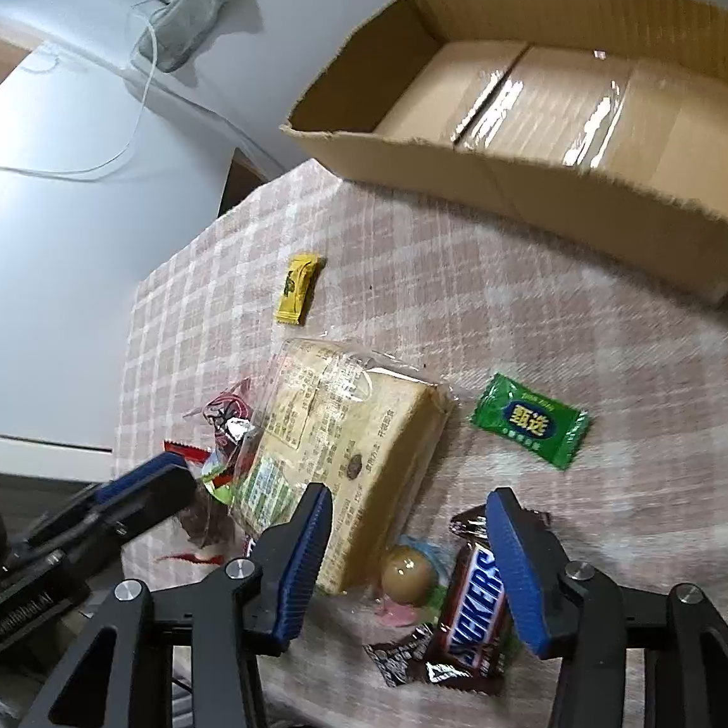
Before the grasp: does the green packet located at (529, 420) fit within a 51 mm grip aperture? yes
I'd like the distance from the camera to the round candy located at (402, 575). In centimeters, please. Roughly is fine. 16
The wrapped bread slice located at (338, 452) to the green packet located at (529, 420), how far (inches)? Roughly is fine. 3
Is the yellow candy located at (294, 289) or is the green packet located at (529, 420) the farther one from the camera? yellow candy
